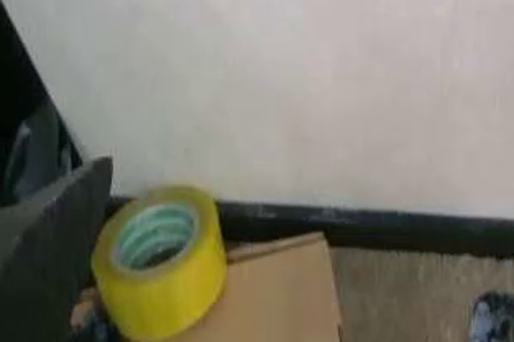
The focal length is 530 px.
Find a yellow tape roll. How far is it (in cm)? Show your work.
Location: (160, 249)
Edges: (97, 286), (222, 244)
Span in the image = √((222 - 97)² + (286 - 244)²) = 132 px
Actual span ≈ 11.4 cm
Distance from the camera = focal length × actual span / span in the image = 530 × 11.4 / 132 = 45.8 cm
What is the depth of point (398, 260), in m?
0.556
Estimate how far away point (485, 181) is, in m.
0.473
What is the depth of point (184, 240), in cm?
49.7
